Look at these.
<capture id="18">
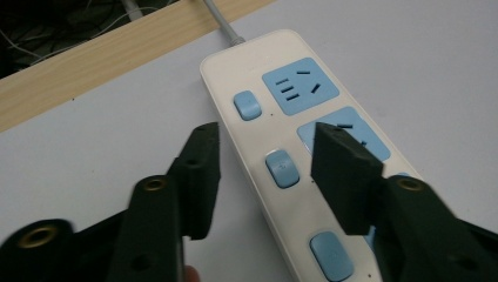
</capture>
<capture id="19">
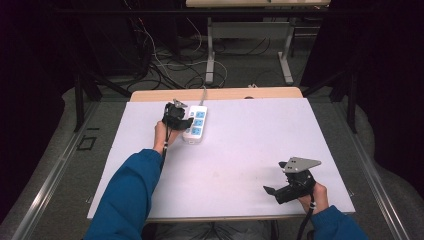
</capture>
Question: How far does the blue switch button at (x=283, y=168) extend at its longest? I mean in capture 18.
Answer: Approx. 1.9 cm.

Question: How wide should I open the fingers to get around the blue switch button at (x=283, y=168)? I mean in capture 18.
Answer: Approx. 1.2 cm.

